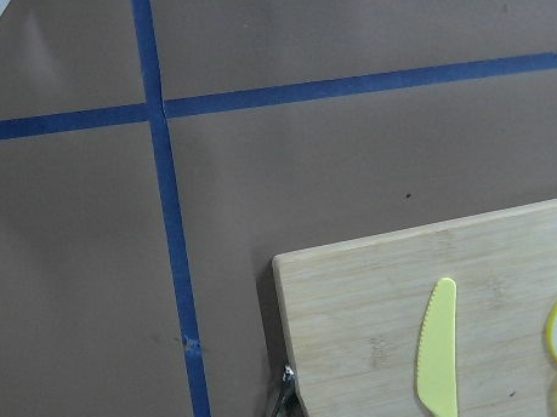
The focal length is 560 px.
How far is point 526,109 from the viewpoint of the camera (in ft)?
1.123

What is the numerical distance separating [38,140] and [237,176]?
0.110 meters

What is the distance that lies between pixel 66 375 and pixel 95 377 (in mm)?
16

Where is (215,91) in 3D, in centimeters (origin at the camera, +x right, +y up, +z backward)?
(-3.5, 6.5, -31.2)

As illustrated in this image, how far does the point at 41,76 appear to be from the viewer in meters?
0.297

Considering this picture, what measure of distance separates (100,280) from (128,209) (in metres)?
0.043

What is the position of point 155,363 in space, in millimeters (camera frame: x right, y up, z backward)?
(-70, -88, -317)

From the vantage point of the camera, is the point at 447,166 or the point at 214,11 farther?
the point at 447,166

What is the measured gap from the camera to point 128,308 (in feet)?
1.024

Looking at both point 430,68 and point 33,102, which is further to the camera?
point 430,68

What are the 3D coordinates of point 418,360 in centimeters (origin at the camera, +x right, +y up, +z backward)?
(8.0, -8.7, -32.8)

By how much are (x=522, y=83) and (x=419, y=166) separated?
0.259ft

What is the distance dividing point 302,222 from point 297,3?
123mm

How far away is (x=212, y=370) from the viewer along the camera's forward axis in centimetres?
32.2

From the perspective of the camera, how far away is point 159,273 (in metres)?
0.314

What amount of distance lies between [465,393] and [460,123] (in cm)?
15.8

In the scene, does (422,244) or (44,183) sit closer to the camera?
(44,183)

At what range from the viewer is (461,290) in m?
0.330

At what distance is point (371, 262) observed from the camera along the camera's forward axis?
1.052 feet

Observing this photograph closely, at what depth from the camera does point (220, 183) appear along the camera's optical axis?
1.037ft

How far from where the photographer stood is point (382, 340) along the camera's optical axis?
325 mm
